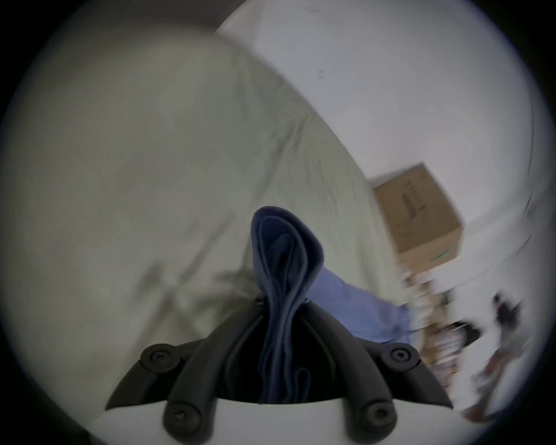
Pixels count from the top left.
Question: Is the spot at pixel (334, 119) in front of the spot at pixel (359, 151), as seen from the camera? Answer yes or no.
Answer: yes

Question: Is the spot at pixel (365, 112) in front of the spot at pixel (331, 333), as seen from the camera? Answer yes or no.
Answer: no

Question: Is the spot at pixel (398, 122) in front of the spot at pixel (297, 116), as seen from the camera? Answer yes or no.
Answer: no

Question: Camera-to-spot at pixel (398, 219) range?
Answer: About 0.911 m.

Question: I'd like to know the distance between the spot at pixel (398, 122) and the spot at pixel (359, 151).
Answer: ~0.345 m

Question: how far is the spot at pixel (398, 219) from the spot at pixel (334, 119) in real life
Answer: roughly 0.758 m

